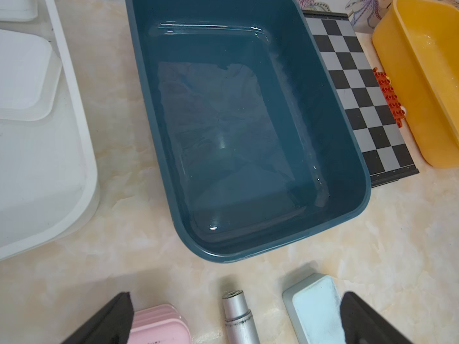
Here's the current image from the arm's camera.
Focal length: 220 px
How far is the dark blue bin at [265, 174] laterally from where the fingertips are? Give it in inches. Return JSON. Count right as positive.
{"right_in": 1.5}
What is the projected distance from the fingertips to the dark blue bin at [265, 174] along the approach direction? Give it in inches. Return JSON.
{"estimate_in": 8.6}
